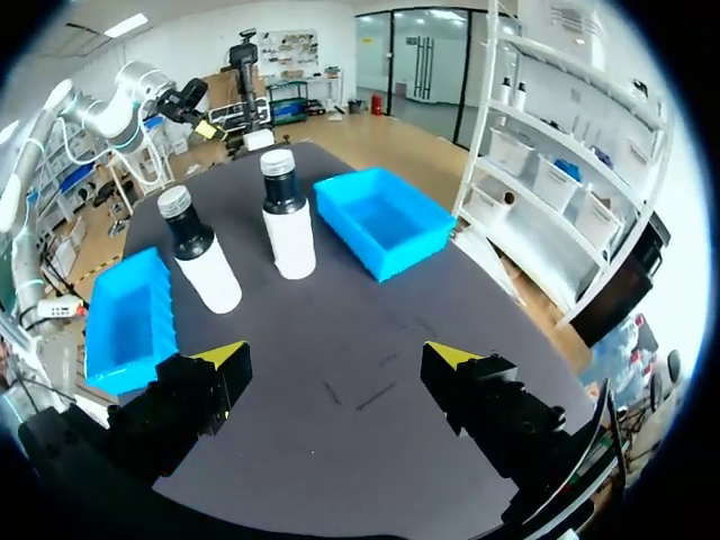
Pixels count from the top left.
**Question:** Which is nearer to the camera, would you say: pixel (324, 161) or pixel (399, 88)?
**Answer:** Pixel (324, 161), I think.

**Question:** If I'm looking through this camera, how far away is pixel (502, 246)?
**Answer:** 1.35 m.

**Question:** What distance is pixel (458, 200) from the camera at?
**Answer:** 1.56 m, roughly.

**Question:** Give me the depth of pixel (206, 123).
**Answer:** 0.35 m from the camera.

